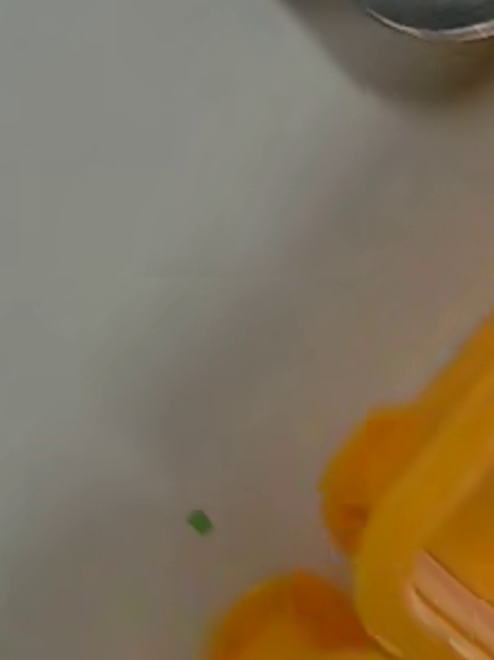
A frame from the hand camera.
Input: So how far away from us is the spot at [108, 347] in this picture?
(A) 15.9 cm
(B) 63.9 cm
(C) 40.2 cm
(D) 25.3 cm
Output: D
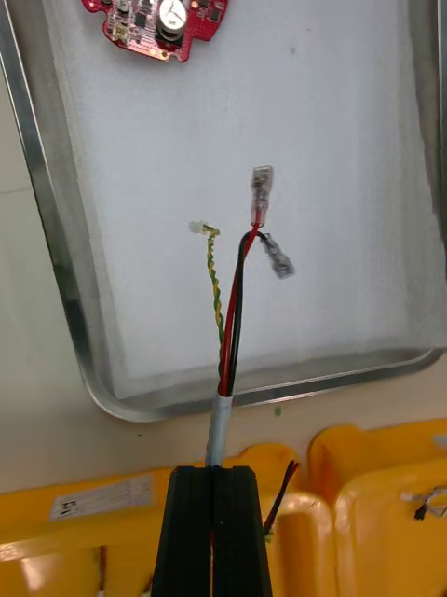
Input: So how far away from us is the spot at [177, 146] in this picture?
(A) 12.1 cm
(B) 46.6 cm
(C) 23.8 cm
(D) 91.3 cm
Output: C
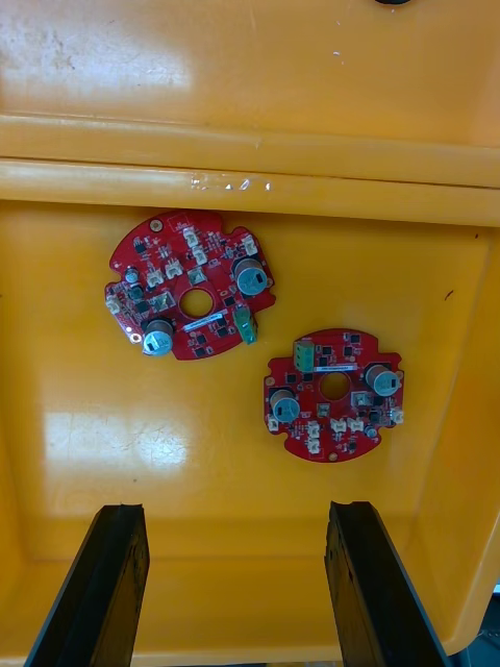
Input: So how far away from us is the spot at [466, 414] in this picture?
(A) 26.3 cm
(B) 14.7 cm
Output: A
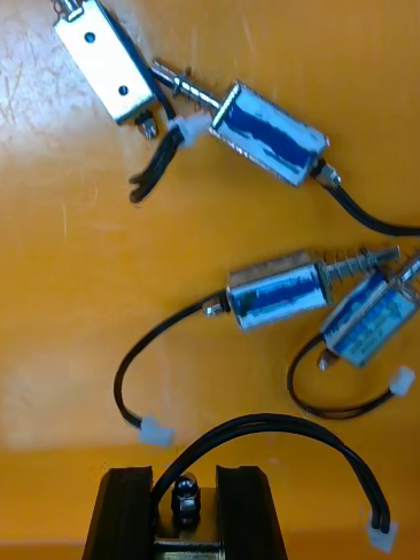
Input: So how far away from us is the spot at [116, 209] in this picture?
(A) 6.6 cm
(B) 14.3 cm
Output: B
